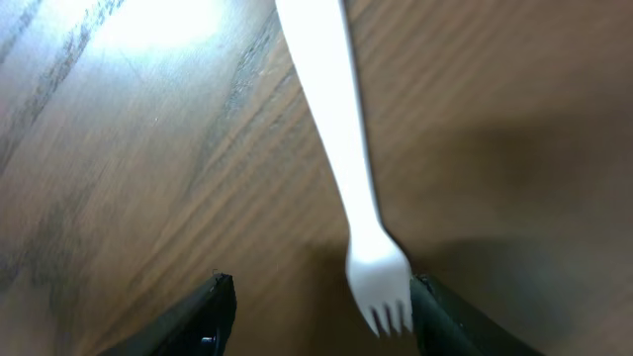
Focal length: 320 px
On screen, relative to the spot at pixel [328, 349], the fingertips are higher.
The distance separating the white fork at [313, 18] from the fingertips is 95 mm.
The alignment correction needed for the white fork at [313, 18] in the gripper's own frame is 1 mm left and 73 mm up.
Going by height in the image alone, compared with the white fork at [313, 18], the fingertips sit lower.
